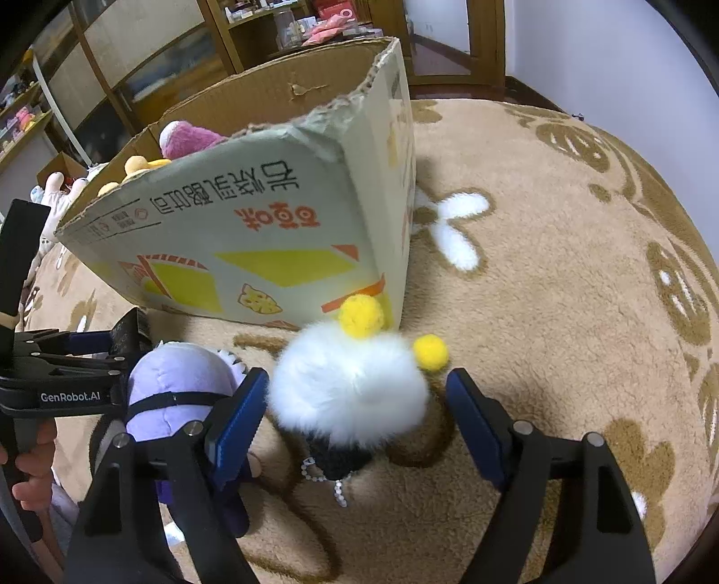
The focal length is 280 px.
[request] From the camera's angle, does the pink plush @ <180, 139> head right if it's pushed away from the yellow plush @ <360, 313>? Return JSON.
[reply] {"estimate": "no"}
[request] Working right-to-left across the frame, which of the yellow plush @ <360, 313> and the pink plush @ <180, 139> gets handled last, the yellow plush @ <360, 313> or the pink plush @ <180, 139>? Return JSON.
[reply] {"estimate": "the pink plush"}
